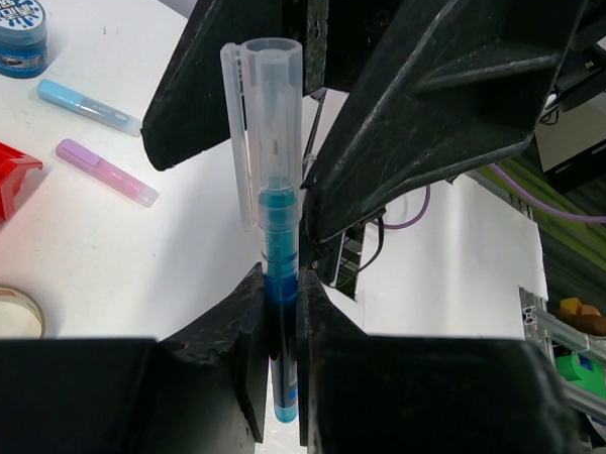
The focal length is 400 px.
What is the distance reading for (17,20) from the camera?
41.3cm

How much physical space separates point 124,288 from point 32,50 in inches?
11.24

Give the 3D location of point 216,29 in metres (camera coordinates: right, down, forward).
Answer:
(-0.022, -0.049, 0.099)

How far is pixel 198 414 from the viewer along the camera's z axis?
55 millimetres

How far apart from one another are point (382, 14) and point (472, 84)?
4.4 centimetres

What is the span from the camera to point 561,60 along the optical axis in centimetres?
10.3

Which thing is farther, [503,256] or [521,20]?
[503,256]

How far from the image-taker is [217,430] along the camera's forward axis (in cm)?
6.3

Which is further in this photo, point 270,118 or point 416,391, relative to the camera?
point 270,118

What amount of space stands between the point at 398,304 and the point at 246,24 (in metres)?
0.558

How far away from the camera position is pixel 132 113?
51.5cm

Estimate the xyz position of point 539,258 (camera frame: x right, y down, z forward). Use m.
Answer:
(0.530, 0.071, 0.883)

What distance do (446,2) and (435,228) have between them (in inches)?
27.59

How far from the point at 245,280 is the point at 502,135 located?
8.7cm

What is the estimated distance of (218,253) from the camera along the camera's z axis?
49.2 cm

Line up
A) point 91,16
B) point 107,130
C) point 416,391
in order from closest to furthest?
point 416,391
point 107,130
point 91,16

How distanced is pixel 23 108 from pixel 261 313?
0.486 m

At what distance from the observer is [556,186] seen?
322.1cm

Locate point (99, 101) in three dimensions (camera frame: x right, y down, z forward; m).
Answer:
(-0.257, -0.159, 0.498)

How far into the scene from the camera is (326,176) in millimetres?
71

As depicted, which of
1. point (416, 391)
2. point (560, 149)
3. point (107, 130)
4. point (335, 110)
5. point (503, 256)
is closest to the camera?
point (416, 391)

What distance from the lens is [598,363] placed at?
31.86 inches
